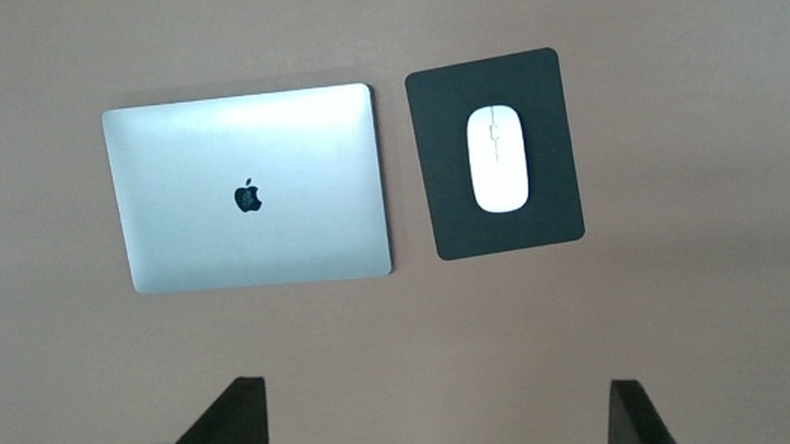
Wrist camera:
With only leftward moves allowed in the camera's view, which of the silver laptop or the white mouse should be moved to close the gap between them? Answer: the white mouse
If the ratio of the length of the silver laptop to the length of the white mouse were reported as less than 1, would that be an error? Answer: yes
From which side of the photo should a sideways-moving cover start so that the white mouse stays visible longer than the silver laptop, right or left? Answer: left
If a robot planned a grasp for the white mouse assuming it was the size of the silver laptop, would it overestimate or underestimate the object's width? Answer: overestimate
